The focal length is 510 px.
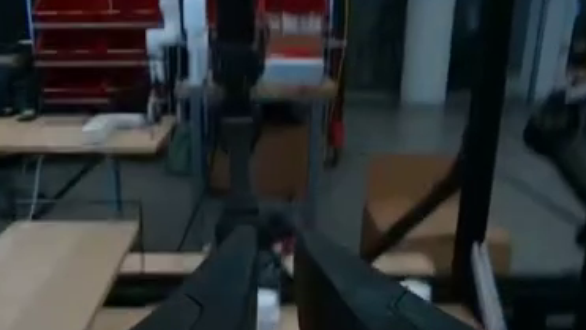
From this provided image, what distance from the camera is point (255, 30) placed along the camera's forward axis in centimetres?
73.8

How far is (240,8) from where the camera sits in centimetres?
71.1

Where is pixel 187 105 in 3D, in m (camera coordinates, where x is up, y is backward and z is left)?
(0.316, -2.658, 0.561)

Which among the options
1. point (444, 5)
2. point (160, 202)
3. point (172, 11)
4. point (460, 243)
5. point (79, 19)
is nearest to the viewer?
point (460, 243)

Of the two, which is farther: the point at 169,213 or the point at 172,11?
the point at 169,213

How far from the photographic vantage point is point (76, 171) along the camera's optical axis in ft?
13.47

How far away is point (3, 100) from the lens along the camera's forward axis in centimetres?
279.3

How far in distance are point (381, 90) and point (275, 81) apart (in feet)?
11.22

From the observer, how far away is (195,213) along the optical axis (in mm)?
3089

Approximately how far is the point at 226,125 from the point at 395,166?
82.47 inches

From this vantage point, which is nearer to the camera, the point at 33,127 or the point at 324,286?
the point at 324,286

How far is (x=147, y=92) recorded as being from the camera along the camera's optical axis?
8.797 ft

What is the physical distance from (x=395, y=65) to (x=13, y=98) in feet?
13.42

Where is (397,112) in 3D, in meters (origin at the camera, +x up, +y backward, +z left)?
(0.597, -6.023, -1.174)

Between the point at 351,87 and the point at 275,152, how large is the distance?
9.151ft

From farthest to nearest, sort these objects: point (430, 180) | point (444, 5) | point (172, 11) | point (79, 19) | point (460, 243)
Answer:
1. point (444, 5)
2. point (79, 19)
3. point (430, 180)
4. point (172, 11)
5. point (460, 243)

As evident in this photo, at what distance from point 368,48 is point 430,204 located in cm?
507.9

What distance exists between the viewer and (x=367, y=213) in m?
2.85

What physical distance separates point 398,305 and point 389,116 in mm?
6083

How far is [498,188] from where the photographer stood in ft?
13.50

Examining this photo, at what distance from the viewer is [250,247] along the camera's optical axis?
93 millimetres

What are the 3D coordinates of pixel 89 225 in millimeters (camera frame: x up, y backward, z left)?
(-90, -741, 306)
